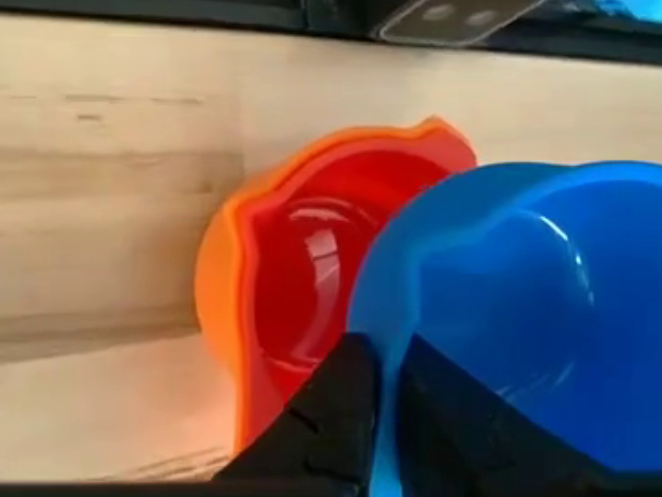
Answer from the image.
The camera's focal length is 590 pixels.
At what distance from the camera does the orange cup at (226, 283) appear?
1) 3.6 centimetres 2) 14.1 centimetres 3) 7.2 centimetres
2
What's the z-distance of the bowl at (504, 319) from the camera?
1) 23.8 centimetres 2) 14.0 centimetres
2
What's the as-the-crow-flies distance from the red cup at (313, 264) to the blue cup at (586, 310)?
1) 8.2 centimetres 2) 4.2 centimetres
1
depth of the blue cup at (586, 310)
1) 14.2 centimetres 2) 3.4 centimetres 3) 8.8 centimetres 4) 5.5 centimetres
1
